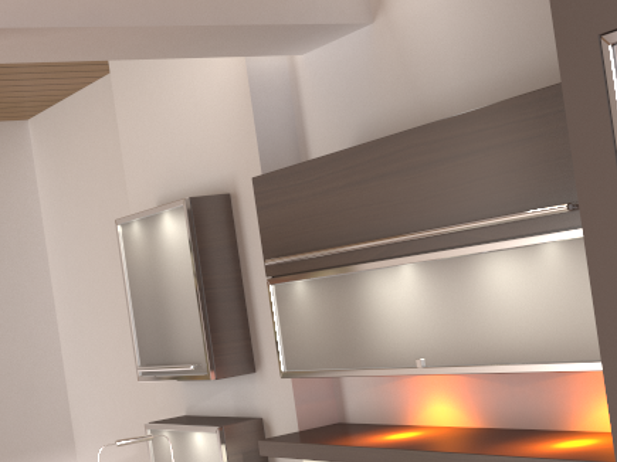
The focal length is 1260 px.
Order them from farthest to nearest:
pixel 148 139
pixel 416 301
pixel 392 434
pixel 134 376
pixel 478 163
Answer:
1. pixel 134 376
2. pixel 148 139
3. pixel 392 434
4. pixel 416 301
5. pixel 478 163

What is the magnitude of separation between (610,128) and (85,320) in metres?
4.06

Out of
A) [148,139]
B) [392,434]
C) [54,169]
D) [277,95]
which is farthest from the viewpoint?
[54,169]

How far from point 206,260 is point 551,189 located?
1.70 m

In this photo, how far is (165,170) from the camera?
4571 mm

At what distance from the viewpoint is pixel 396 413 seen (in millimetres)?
3738

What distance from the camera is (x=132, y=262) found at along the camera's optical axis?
14.8 ft

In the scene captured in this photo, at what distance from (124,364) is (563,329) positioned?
315cm

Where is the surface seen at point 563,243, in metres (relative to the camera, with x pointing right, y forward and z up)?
(0.53, 2.62, -0.03)

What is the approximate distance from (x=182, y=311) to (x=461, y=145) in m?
1.61

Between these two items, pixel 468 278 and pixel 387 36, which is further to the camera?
pixel 387 36

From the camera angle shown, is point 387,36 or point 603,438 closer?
point 603,438

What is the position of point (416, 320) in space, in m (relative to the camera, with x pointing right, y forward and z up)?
(0.27, 3.09, -0.22)

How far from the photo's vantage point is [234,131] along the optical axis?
410 cm

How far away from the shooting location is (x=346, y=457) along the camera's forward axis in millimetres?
3434

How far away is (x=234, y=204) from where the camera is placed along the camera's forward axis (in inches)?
163

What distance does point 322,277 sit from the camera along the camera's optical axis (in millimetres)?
3425

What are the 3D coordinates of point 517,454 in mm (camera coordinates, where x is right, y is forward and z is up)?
(478, 2853, -512)

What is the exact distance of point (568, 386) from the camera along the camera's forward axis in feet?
10.2

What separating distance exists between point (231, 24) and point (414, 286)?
89 cm

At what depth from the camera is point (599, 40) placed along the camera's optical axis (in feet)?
6.84

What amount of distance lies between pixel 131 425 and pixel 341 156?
2.57 m

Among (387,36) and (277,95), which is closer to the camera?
(387,36)
